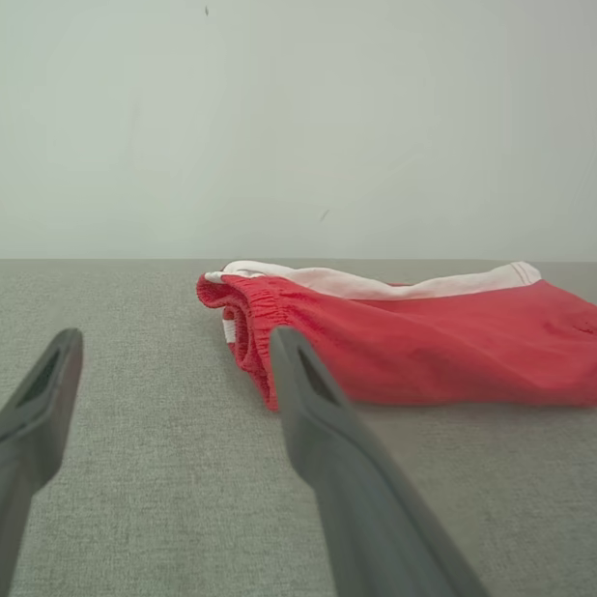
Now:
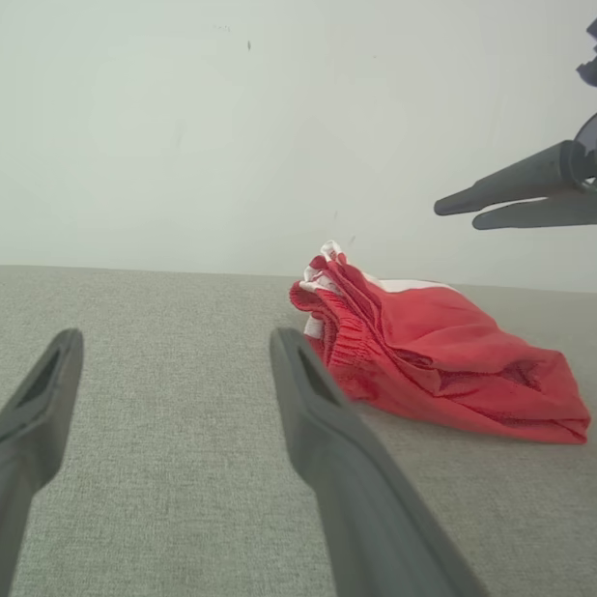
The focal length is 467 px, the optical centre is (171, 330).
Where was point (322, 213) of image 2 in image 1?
[290, 191]
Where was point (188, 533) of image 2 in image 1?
[153, 565]
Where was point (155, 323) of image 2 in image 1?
[114, 319]
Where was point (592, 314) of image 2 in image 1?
[568, 286]
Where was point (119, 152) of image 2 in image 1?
[72, 132]
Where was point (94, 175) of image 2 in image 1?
[46, 158]
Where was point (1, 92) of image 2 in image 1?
out of view
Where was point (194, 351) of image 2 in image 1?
[157, 349]
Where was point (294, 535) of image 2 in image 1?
[270, 558]
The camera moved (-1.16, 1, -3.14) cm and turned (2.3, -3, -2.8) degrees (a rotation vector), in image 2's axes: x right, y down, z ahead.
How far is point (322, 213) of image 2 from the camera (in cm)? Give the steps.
In image 1: (290, 191)
Lens distortion: small
Without the rotation = (290, 191) rotated by (-2.3, 3, 2.8) degrees = (321, 216)
Parallax in y = 216 − 213 = 3 px, too small to triangulate
Depth ≈ 68.3 cm
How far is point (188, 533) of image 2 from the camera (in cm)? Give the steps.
In image 1: (153, 565)
Lens distortion: small
Without the rotation = (153, 565) rotated by (-2.3, 3, 2.8) degrees = (165, 588)
Parallax in y = 588 − 533 = 55 px
Pixels from centre = 588 − 330 = 258 px
Depth = (focal length × move down − pixels from centre × move ahead) ÷ parallax = (467 × 1 − 258 × (-3.14)) ÷ 55 = (467 − (-810.12)) ÷ 55 = 1277.12 ÷ 55 = 23.2 cm
